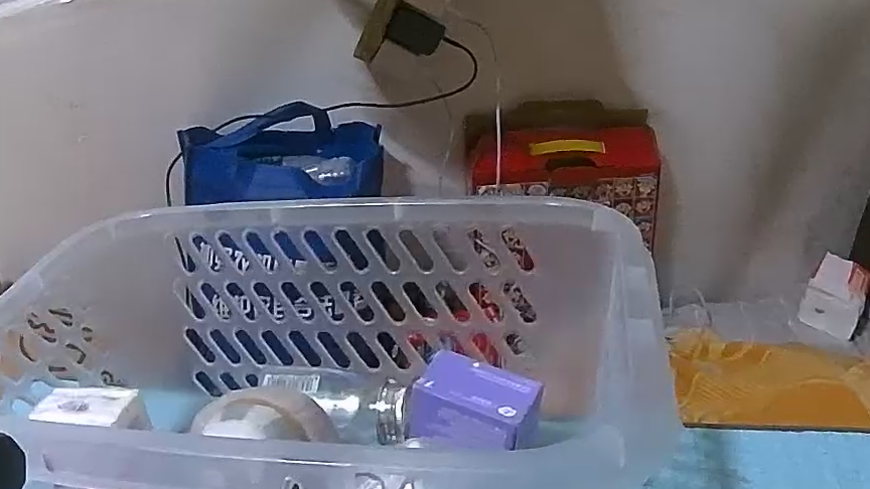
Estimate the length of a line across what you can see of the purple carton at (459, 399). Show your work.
Real size: about 5.9 cm
Endpoints: (411, 390), (538, 416)
Size in pixels = sqrt((538 - 411)^2 + (416 - 390)^2) = 130 px
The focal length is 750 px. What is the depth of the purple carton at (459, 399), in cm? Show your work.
Depth = focal length * real size / size in pixels = 750 * 5.9 / 130 = 34.0 cm
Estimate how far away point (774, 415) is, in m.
0.731
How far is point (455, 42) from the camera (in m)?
0.914
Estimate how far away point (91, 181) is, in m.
0.895
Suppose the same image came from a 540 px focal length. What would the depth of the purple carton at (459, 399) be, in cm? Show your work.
Depth = focal length * real size / size in pixels = 540 * 5.9 / 130 = 24.5 cm
